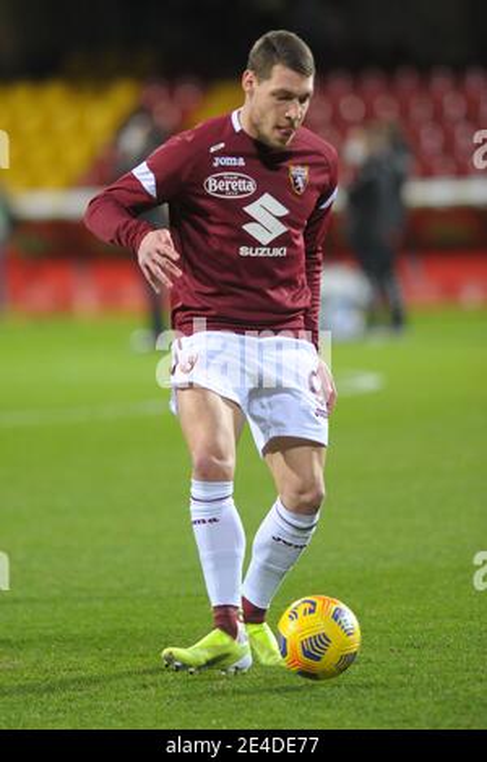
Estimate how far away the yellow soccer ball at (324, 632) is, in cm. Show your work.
Edge pixels: (318, 594), (318, 680)
Real size ≈ 29.1 cm
Apparent size = 680 - 594 = 86 px
Focal length ≈ 3490 px
Depth = focal length × real size / apparent size = 3490 × 29.1 / 86 = 1180.9 cm
